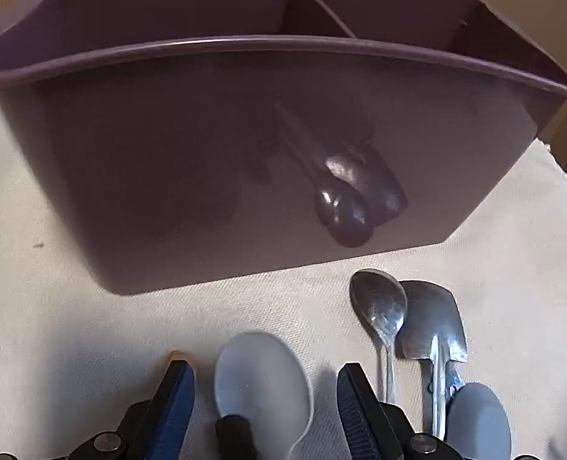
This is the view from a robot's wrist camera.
Q1. Distance from camera: which is greater, point column 390, row 230 or point column 163, row 67?
A1. Point column 390, row 230

Q2. what depth is point column 273, row 416 at
No need to be exact. Don't use digits.
A2. Twelve centimetres

Q3. how far away is point column 70, row 254 from the camera in this shot
No need to be exact. Don't use digits.
A3. Fifteen centimetres

Q4. How far do you reckon point column 70, row 254 is from point column 21, row 54? No need to be exact. Don't use digits.
A4. Ten centimetres

Q5. distance camera point column 303, row 444
No need to be exact. Don't use digits.
A5. Twelve centimetres

Q6. Depth comparison between point column 21, row 54 and point column 126, row 309: which is farther?
A6. Point column 126, row 309

